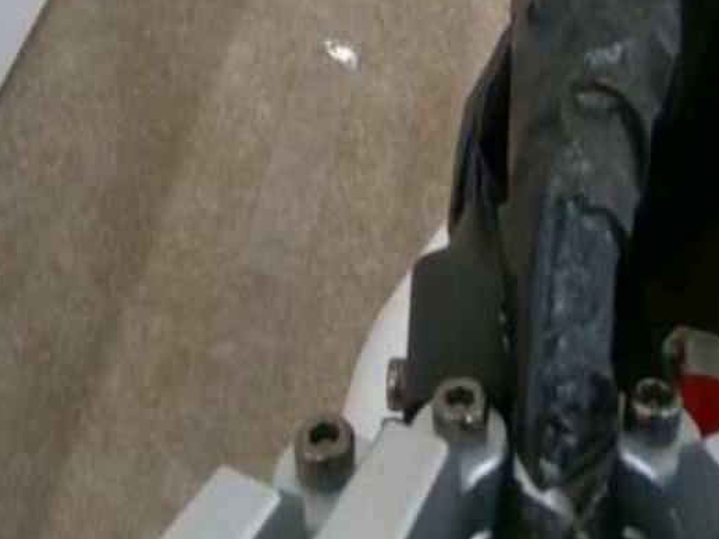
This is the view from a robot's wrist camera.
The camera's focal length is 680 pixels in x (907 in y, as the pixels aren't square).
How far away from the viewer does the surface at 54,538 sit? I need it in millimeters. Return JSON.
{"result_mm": 471}

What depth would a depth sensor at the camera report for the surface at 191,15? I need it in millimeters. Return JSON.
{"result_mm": 608}

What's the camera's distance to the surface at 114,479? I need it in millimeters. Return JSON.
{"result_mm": 486}

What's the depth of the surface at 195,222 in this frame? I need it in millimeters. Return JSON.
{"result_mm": 549}

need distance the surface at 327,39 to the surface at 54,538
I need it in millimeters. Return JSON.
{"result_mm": 368}

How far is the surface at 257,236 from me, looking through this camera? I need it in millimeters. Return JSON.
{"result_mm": 556}

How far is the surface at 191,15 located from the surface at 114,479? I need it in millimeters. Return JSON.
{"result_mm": 298}

